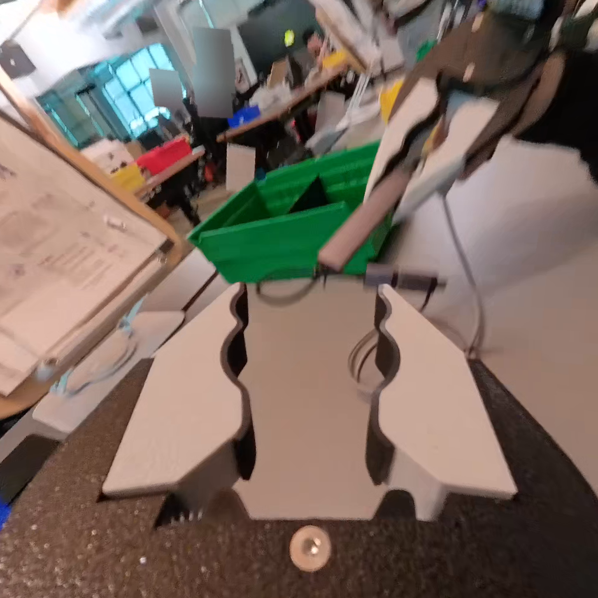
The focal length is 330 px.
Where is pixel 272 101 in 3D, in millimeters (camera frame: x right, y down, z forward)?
(-259, -2059, 3683)

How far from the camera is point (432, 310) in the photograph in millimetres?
334

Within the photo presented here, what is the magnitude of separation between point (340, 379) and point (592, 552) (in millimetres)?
268

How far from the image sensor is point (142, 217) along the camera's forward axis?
516 millimetres

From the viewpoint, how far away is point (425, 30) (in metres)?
1.615

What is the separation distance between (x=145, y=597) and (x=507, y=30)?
1.164 feet

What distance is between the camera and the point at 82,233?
454 millimetres

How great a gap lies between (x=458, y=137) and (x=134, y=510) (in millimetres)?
290

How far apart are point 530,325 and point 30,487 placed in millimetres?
324

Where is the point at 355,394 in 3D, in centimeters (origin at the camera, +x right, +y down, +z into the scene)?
(5.2, 8.8, 29.1)

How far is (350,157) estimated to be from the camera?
1.802 ft

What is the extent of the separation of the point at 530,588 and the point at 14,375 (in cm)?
43.5

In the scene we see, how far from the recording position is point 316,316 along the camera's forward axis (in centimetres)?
40.9

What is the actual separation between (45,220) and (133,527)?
494mm

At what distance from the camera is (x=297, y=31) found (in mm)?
5213

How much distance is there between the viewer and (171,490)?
60 millimetres

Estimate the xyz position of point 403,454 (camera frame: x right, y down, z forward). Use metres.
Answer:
(0.022, 0.032, 0.065)

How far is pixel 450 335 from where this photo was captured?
0.298 m
